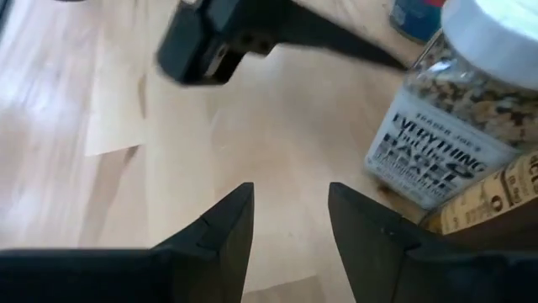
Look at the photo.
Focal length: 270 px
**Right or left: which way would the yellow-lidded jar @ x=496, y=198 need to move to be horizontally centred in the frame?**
left

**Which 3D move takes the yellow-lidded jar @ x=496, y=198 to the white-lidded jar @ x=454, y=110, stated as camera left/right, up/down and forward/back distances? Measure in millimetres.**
left 16 millimeters, up 30 millimeters and back 2 millimeters

